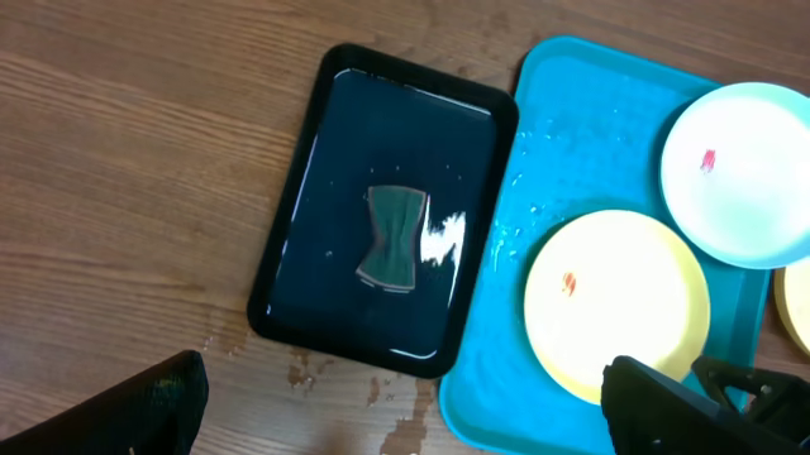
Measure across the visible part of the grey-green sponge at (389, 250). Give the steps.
Actual span ~ 9.9 cm
Edges: (384, 288), (398, 185)
Span in pixels = sqrt((398 - 384)**2 + (288 - 185)**2) = 104 px
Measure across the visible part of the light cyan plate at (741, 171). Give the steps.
Actual span ~ 18.2 cm
Edges: (735, 85), (735, 264)
Span in pixels = 264 - 85 = 179 px
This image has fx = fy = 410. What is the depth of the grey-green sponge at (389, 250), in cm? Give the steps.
Depth = focal length * actual span / span in pixels = 410 * 9.9 / 104 = 39.0 cm
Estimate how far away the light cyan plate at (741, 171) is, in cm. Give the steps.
Depth = focal length * actual span / span in pixels = 410 * 18.2 / 179 = 41.7 cm
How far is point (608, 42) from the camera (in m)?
0.430
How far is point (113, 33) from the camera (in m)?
0.383
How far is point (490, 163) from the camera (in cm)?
40.4
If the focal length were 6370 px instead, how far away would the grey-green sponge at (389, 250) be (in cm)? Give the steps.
Depth = focal length * actual span / span in pixels = 6370 * 9.9 / 104 = 606.4 cm
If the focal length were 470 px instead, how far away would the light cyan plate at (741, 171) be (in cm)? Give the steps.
Depth = focal length * actual span / span in pixels = 470 * 18.2 / 179 = 47.8 cm
